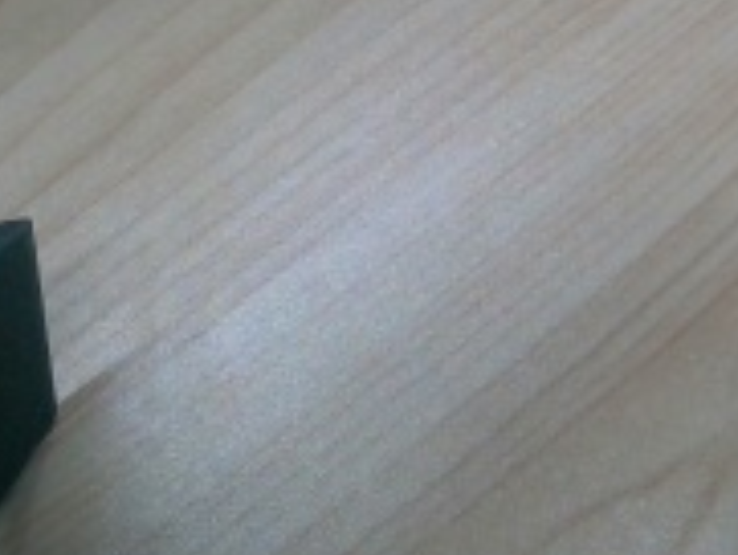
pixel 267,132 z distance from camera: 9.4 cm
pixel 283,479 depth: 7.5 cm
dist pixel 393,255 to pixel 181,471: 2.8 cm
pixel 181,471 z distance from camera: 7.6 cm
depth reading for pixel 564,328: 8.1 cm
pixel 564,328–pixel 715,393 distance: 1.4 cm
